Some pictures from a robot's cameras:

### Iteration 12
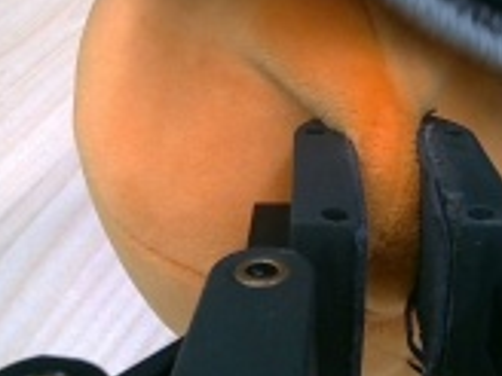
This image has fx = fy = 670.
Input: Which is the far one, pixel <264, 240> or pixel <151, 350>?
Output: pixel <151, 350>
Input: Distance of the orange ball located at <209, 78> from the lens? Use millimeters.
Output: about 99mm
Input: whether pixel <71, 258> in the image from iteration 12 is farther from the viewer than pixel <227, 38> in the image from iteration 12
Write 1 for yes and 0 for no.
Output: 1

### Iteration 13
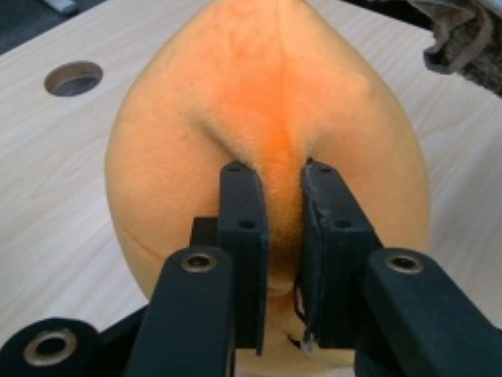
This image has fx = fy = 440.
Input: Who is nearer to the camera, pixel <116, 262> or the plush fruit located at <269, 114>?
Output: the plush fruit located at <269, 114>
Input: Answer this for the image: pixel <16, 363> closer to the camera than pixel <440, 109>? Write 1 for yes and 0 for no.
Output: 1
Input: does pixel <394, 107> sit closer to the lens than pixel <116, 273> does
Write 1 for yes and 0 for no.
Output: 1
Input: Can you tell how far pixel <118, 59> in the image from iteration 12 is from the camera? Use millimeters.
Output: about 103mm
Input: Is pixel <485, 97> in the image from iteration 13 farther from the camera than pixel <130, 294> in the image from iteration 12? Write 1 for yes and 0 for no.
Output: 1

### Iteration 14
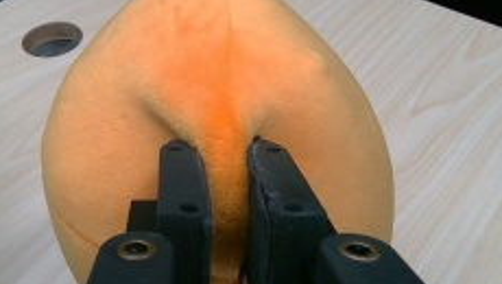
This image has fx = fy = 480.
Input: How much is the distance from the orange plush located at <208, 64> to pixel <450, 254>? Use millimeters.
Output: about 215mm

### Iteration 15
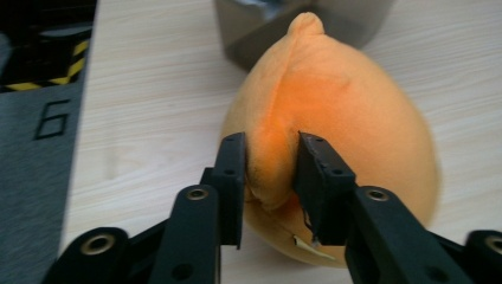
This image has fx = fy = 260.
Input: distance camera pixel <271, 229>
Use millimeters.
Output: about 120mm

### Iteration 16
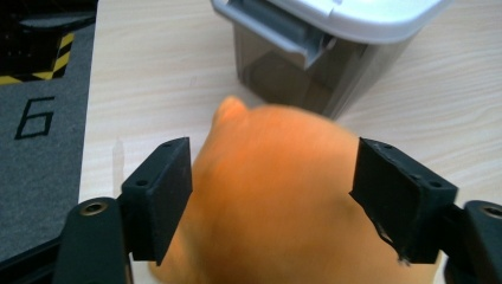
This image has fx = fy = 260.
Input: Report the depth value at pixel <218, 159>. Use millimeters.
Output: about 140mm
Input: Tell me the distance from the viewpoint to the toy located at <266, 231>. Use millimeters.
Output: about 114mm
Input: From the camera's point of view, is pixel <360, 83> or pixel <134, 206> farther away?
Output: pixel <360, 83>
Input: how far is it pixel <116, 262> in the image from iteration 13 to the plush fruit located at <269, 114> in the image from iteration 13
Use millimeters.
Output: about 184mm
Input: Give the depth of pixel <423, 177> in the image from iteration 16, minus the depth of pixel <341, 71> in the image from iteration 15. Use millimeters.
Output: -48mm
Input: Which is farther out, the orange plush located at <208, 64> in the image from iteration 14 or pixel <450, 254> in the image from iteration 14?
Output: pixel <450, 254> in the image from iteration 14
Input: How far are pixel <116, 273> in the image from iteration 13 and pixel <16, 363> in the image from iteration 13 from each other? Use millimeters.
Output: about 204mm
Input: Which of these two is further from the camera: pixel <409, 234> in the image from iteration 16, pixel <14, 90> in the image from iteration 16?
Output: pixel <14, 90> in the image from iteration 16
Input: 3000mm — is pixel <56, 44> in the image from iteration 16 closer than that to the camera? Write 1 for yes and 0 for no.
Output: 1
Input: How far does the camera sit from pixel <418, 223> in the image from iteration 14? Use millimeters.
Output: about 281mm
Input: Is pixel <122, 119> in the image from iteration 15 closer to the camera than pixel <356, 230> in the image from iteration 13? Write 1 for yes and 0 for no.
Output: 0
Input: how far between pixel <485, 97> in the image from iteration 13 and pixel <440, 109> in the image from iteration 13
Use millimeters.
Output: about 42mm
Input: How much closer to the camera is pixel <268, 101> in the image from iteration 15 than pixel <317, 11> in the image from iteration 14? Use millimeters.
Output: 308mm
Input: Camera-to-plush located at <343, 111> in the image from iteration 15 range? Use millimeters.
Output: about 114mm
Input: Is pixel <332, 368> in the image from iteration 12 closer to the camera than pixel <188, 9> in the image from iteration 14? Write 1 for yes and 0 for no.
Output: 1
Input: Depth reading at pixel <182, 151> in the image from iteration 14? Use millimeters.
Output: about 96mm
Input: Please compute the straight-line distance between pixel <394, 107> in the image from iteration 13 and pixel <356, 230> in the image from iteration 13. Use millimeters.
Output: about 61mm
